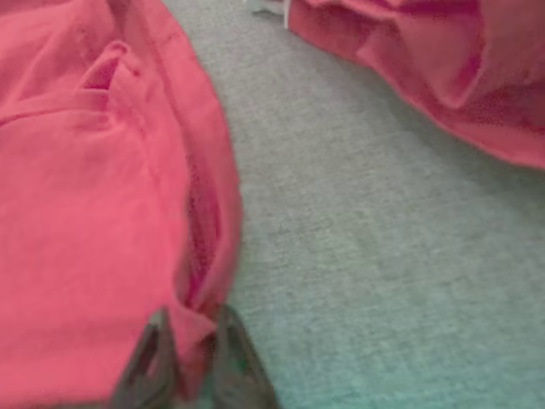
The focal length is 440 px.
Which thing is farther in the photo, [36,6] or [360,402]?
[36,6]

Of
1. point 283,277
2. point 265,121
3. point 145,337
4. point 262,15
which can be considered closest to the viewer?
point 145,337

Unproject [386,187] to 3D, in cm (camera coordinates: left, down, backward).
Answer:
(-2.8, -0.4, -12.3)

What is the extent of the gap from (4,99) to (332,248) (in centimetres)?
13.1

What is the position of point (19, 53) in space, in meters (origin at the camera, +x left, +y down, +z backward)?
(0.099, -0.061, -0.172)

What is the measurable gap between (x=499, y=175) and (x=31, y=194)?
122 millimetres

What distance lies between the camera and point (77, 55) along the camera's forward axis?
0.527ft

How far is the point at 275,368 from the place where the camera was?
3.64 inches

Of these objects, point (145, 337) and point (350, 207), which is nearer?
point (145, 337)

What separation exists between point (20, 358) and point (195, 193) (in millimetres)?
60

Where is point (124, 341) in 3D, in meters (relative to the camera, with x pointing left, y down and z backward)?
(0.032, 0.030, -0.092)

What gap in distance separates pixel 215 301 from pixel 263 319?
1.2cm

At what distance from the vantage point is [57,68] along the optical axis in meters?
0.16

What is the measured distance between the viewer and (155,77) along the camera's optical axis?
0.15 m

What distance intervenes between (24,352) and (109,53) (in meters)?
0.10

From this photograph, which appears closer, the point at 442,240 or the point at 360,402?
the point at 360,402

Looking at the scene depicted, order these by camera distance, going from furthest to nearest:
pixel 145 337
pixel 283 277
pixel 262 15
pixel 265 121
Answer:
1. pixel 262 15
2. pixel 265 121
3. pixel 283 277
4. pixel 145 337

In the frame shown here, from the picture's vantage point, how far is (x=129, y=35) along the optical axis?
171 mm

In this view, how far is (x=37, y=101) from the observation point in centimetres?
13.8

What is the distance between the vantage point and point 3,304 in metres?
0.10

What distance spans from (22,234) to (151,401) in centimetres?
6.6

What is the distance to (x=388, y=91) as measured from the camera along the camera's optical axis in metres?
0.15

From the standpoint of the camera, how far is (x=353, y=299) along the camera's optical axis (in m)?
0.10
